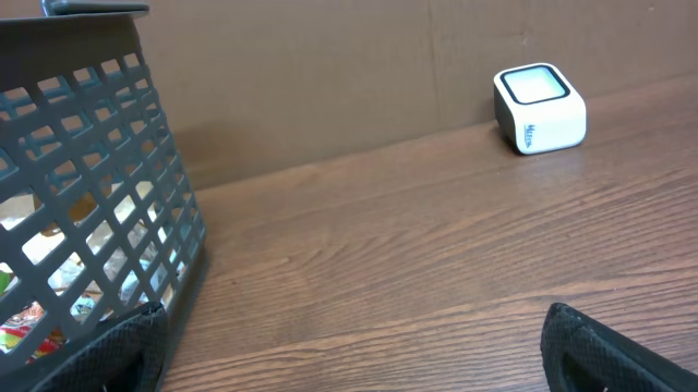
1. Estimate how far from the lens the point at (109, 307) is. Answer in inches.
~9.5 inches.
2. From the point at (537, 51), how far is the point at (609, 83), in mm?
~148 millimetres.
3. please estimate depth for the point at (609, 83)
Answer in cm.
~60.0 centimetres.
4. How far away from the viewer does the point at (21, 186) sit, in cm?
~18.4 centimetres.
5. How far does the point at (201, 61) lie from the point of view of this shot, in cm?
~55.9 centimetres.
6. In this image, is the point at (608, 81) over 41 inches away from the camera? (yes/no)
No.
